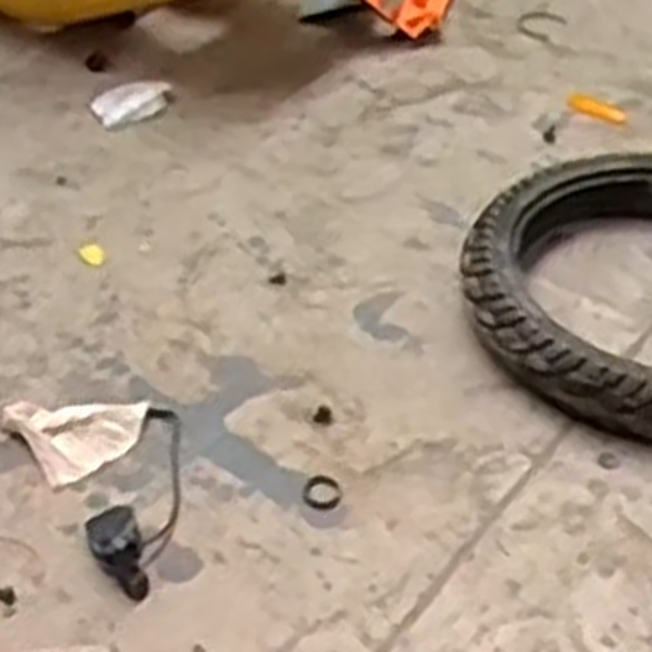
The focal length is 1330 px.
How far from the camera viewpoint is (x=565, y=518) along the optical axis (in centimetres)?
103.0

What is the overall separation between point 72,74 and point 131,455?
1.884ft

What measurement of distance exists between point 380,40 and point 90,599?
2.705 ft

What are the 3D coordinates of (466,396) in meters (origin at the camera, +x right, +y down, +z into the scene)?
(0.118, 0.059, 1.124)

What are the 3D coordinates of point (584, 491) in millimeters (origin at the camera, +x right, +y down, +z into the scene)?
(201, 129, 1049)

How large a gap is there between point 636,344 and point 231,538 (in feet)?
1.35

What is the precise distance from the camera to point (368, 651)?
941 millimetres

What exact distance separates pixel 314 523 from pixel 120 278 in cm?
32.2

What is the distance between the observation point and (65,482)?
40.74 inches

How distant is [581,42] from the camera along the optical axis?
1576mm

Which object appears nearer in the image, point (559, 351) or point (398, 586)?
point (398, 586)

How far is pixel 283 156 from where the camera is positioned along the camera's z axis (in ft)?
4.50

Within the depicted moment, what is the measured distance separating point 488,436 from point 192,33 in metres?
0.69

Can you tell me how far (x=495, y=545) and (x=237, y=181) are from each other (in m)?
0.50

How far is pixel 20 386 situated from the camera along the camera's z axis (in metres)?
1.11

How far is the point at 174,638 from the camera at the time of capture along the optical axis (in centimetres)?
93.6

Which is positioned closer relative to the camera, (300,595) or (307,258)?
(300,595)

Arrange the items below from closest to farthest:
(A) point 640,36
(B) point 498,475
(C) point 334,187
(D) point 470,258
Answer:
(B) point 498,475 → (D) point 470,258 → (C) point 334,187 → (A) point 640,36

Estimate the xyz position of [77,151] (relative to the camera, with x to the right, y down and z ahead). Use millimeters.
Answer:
(-256, -181, 1359)

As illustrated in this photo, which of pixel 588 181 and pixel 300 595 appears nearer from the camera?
pixel 300 595

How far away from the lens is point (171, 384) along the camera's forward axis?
111.9cm

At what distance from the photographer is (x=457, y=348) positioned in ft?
3.84

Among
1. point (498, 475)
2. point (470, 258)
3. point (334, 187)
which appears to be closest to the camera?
point (498, 475)
